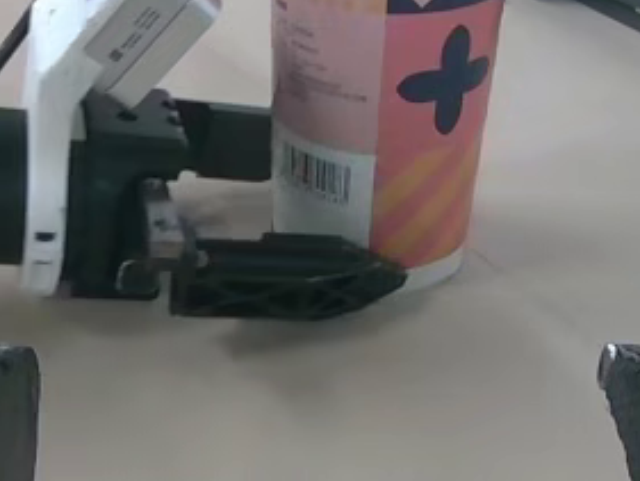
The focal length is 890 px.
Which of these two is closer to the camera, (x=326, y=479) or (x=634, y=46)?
(x=326, y=479)

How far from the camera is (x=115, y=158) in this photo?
0.25m

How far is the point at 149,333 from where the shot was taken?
269 millimetres

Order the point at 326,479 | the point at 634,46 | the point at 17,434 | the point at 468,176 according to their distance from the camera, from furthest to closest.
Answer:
the point at 634,46, the point at 468,176, the point at 326,479, the point at 17,434

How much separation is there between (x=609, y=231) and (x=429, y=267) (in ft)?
0.24

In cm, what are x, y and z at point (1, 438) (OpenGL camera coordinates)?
(-3.0, -1.9, -8.0)

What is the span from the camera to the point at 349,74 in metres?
0.25

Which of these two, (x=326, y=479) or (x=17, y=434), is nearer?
(x=17, y=434)

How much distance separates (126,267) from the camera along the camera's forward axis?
0.833 ft

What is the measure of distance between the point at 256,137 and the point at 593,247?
0.12 m

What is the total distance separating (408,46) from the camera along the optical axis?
24.8cm

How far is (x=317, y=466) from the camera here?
0.744 feet

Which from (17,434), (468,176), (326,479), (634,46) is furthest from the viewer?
(634,46)

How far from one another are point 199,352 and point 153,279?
26 millimetres

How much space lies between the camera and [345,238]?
28.2cm

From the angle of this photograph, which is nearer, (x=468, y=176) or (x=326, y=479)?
(x=326, y=479)

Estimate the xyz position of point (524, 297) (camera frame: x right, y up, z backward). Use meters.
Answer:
(0.064, -0.019, -0.287)

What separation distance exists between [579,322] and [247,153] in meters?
0.12

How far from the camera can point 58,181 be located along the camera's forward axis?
9.55 inches

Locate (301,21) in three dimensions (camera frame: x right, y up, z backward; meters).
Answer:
(-0.006, 0.060, -0.250)

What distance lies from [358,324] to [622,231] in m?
0.11

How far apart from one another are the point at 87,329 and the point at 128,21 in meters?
0.10

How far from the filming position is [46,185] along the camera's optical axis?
0.794ft
